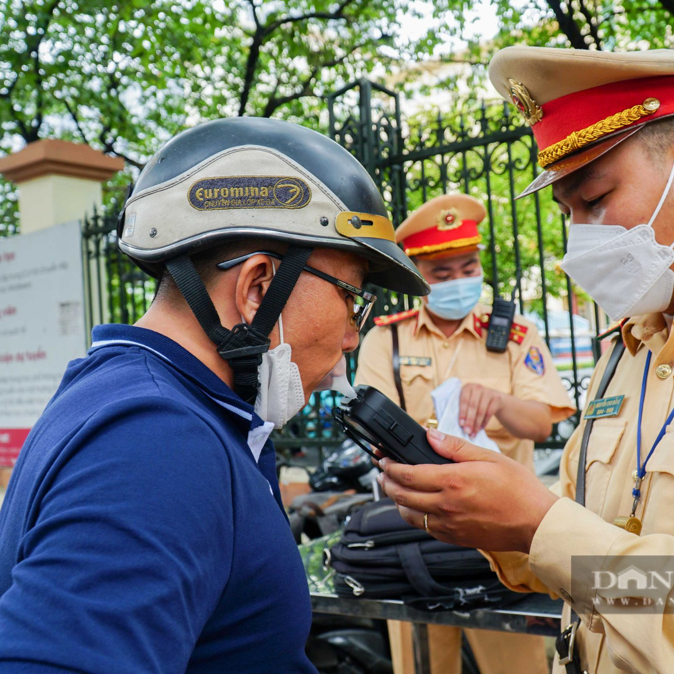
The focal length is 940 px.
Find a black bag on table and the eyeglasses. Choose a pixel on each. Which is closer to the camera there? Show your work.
Black bag on table: at (411, 565), depth ≈ 120.1 cm
Eyeglasses: at (358, 292), depth ≈ 86.3 cm
Depths: 86.3 < 120.1
Closer to the camera: eyeglasses
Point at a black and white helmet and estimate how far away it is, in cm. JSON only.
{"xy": [256, 205], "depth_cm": 77.6}
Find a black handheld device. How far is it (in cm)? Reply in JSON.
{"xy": [384, 428], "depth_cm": 86.3}
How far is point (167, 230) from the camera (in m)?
0.78
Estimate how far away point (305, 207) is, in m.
0.80
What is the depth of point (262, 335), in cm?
78.9
